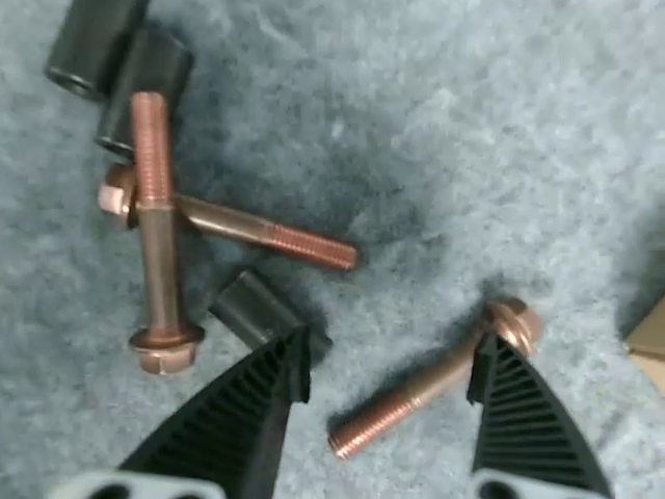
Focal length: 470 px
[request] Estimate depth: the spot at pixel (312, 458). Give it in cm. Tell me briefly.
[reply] Maybe 14.4 cm.
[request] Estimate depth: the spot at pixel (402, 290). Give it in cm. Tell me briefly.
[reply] Maybe 15.1 cm.
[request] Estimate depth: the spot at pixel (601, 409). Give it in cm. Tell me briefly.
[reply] Maybe 15.9 cm.
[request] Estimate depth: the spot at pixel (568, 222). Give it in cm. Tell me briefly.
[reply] Maybe 16.1 cm.
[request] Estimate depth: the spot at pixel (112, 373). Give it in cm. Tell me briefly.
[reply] Maybe 13.8 cm.
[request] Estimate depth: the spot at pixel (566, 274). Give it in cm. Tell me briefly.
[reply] Maybe 16.0 cm.
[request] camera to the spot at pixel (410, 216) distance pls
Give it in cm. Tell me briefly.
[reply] Roughly 15.3 cm.
